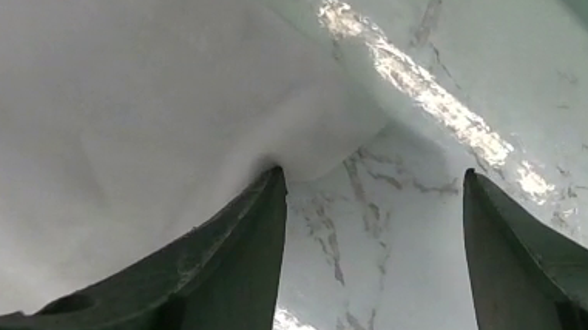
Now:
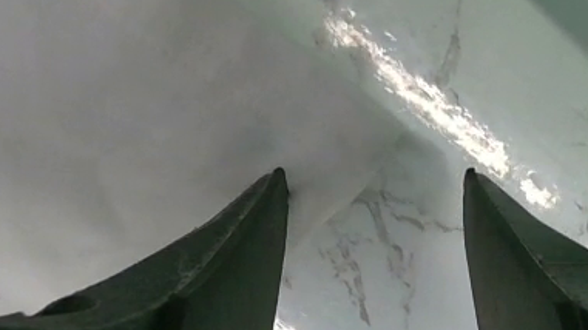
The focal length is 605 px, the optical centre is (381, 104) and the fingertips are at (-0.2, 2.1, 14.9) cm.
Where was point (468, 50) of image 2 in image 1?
[449, 5]
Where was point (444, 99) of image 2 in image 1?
[425, 59]
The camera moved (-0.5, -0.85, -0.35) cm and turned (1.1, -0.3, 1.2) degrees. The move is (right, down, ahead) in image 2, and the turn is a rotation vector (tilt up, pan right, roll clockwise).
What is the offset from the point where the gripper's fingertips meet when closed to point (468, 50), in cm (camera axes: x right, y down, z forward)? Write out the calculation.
Match in image 1: (449, 5)
Lens distortion: small
Without the rotation = (449, 5) rotated by (-1.1, 0.3, -1.2) degrees = (450, 15)
Shift in y = 15 - 50 = -35 px
Pixels from centre = 15 - 104 = -89 px
Depth = (focal length · move down - pixels from centre · move ahead) / shift = (605 · (-0.85) - (-89) · (-0.35)) / (-35) = (-514.25 - 31.15) / (-35) = -545.4 / (-35) = 15.6 cm
Right of the camera = (x - centre x) · depth / focal length = (468 - 381) · 15.6 / 605 = 2.2 cm
Down from the camera = (y - centre y) · depth / focal length = (50 - 104) · 15.6 / 605 = -1.4 cm
Offset = (right, down, depth) - fingertips = (2.2, -1.4, 15.6) - (-0.2, 2.1, 14.9) = (2.4, -3.5, 0.7) cm
If I closed now, would that point be between the fingertips? no
